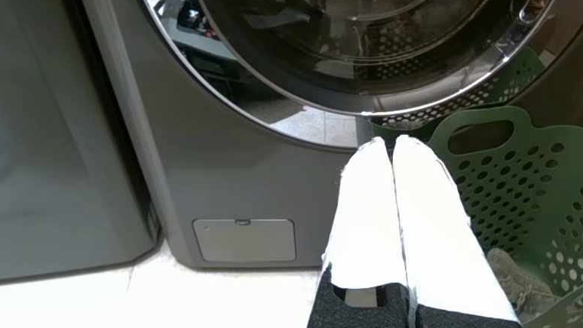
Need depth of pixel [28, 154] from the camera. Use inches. 28.1
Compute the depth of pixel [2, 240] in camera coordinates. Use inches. 32.1
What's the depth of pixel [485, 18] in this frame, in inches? 22.0
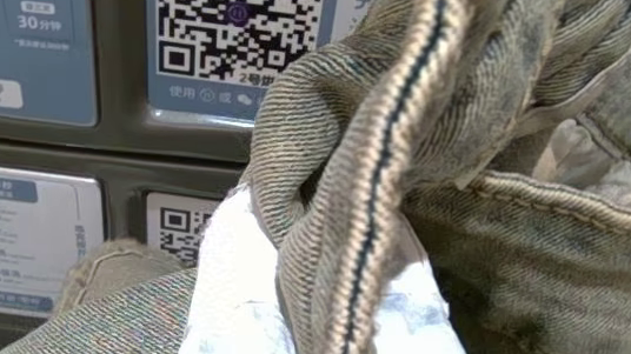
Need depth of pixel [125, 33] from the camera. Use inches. 11.4
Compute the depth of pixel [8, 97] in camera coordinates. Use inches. 12.0
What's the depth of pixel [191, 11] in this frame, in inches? 11.3
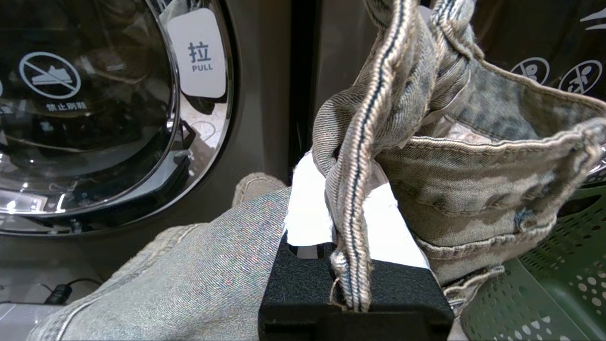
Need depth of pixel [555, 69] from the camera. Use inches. 15.2
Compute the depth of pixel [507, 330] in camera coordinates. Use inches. 21.6
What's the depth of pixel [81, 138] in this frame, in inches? 15.9
